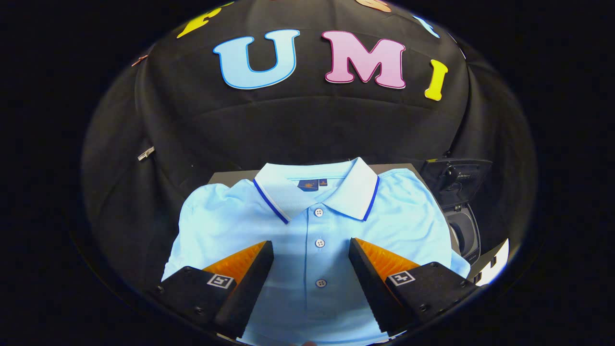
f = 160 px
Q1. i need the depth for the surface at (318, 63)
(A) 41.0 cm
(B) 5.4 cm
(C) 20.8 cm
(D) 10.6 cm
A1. (A)

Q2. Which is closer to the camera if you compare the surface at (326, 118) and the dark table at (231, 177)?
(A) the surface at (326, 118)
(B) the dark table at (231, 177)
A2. (B)

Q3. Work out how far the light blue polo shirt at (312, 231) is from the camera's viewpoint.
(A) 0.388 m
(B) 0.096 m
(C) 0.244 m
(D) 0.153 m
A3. (D)

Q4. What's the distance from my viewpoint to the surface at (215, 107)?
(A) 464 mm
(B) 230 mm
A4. (A)

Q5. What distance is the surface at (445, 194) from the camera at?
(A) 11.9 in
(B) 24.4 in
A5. (A)

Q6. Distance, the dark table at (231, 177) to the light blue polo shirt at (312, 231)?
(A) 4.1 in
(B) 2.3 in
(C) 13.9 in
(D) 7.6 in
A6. (D)

